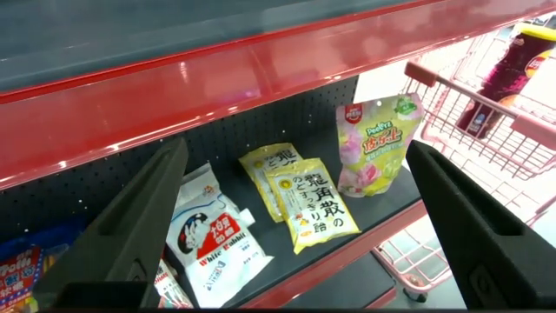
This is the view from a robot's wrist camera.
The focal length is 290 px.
If I'm looking through this camera, how far away is the white bag seen at [213, 235]?
[1] 0.120 m
[2] 0.241 m
[3] 0.484 m
[4] 0.060 m
[3] 0.484 m
Estimate the distance between the camera and the pink-green bag seen at [374, 143].
[1] 0.805 m
[2] 0.524 m
[3] 0.342 m
[2] 0.524 m
The point at [141, 263] or the point at [274, 244]: which one is farther away from the camera?
[1] the point at [141, 263]
[2] the point at [274, 244]
[2] the point at [274, 244]
